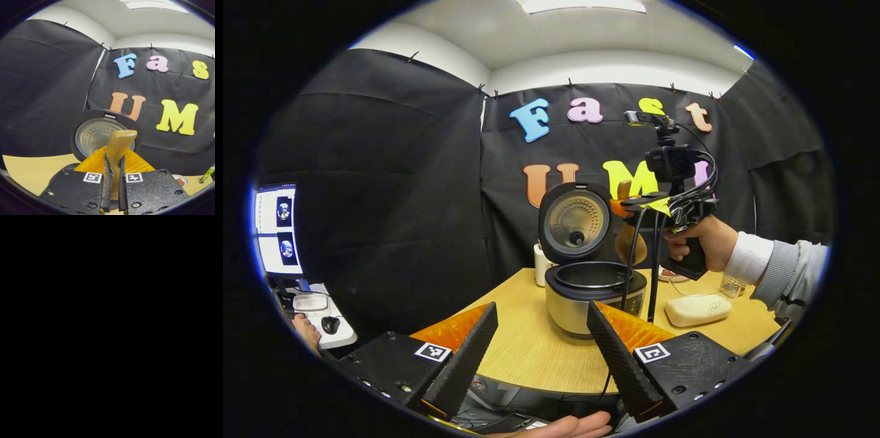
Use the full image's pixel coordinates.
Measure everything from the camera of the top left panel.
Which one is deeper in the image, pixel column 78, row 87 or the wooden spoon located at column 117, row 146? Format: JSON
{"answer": "pixel column 78, row 87"}

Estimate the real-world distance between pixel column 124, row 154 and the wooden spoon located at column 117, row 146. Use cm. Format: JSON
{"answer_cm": 1.7}

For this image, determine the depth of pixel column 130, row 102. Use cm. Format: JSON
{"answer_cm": 82.3}

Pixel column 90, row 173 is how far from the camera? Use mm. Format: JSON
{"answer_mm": 64}

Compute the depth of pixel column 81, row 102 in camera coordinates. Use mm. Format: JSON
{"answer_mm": 948}

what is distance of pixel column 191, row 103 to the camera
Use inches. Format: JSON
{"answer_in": 22.5}

